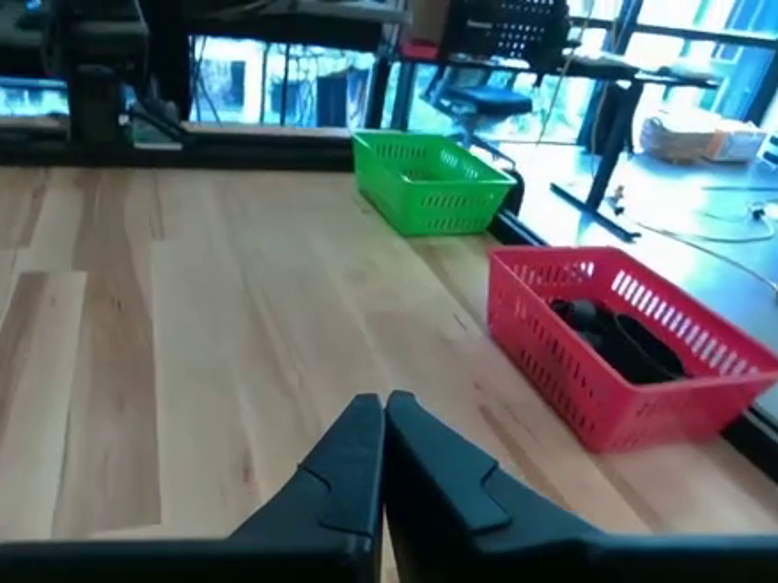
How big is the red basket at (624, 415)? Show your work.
True size: about 15.9 cm
Edges: (490, 271), (721, 428)
Size in the image = sqrt((721 - 490)^2 + (428 - 271)^2) = 279 px
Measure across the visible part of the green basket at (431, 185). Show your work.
True size: about 15.1 cm
Edges: (358, 183), (511, 183)
Size in the image = 511 - 358 = 153 px
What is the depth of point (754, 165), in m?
4.416
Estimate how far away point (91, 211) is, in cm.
49.7
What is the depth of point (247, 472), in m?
0.275
